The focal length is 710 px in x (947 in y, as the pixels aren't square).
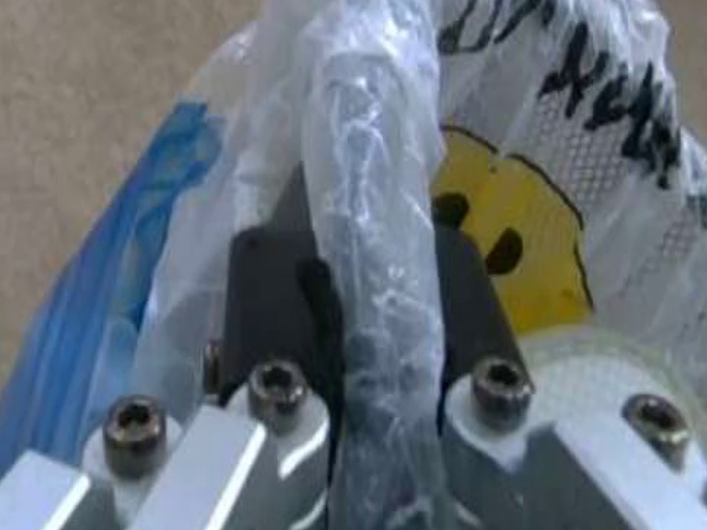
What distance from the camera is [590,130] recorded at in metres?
0.213

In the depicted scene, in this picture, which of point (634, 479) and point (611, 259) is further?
point (611, 259)

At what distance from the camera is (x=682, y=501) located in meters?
0.076

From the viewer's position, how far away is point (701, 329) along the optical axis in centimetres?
23.9

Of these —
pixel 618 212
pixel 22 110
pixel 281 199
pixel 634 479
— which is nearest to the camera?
pixel 634 479

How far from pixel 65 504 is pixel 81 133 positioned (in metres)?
0.440

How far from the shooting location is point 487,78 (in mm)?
190

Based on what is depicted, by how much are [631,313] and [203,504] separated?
7.81 inches

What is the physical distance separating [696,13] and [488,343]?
3.776 feet

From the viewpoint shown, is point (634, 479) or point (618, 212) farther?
point (618, 212)

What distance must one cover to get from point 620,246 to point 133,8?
437mm

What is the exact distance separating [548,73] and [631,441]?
129 mm

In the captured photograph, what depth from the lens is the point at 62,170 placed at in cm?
45.5

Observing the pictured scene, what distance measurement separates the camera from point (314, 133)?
0.365 feet

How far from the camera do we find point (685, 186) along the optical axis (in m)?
0.221

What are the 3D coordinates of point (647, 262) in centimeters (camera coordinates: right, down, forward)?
(9.3, -0.1, 23.4)

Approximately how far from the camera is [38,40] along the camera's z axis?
489 mm

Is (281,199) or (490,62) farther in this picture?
(490,62)

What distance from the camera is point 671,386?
241 mm

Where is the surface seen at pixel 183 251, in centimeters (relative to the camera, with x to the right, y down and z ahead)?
(-3.3, -0.2, 13.5)

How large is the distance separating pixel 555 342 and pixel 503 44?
87 millimetres

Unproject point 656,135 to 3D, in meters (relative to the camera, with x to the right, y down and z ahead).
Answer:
(0.088, -0.029, 0.214)

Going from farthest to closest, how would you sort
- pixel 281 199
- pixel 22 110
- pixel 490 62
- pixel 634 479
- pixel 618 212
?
pixel 22 110
pixel 618 212
pixel 490 62
pixel 281 199
pixel 634 479
